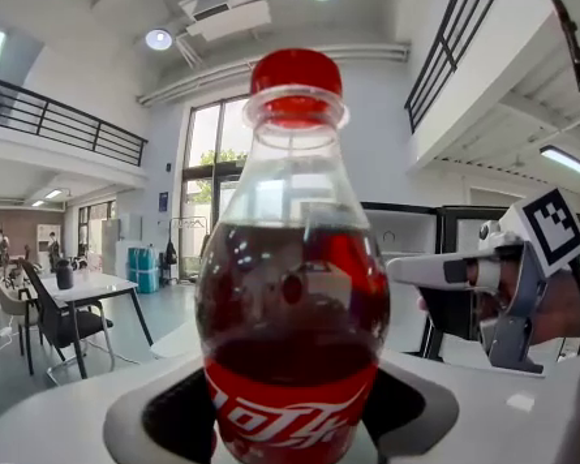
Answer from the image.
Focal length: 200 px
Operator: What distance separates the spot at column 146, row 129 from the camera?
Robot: 410.2 cm.
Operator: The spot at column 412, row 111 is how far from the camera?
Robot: 280.9 cm.
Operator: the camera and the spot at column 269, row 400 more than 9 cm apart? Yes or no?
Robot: No.
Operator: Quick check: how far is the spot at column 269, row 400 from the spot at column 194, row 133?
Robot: 537.5 cm.
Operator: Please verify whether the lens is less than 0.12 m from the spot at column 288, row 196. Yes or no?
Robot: Yes.
